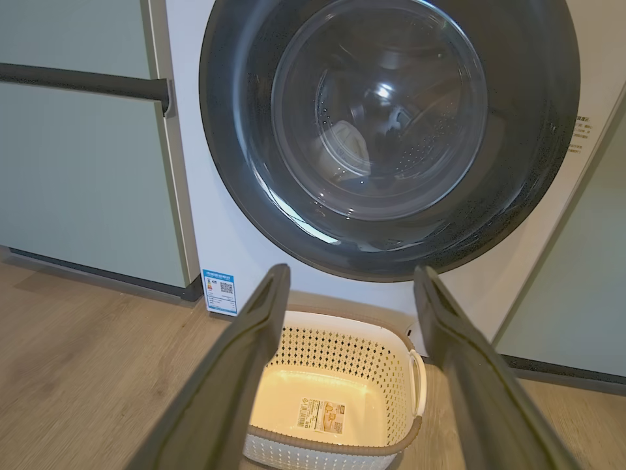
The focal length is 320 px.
Please determine whether the washing machine door @ (x=521, y=131) is closer to the camera than the surface at (x=193, y=27). (yes/no)
Answer:
yes
Find the depth of the surface at (x=19, y=146). (Unit: centimetres) Roughly is fine.
Answer:
about 65 centimeters
Could you estimate how far the surface at (x=76, y=42) is from the camera in centimetres? Roughly is fine.
Answer:
about 51 centimeters
Given the surface at (x=283, y=198) and the surface at (x=317, y=303), return the one closer to the camera.
Answer:
the surface at (x=283, y=198)
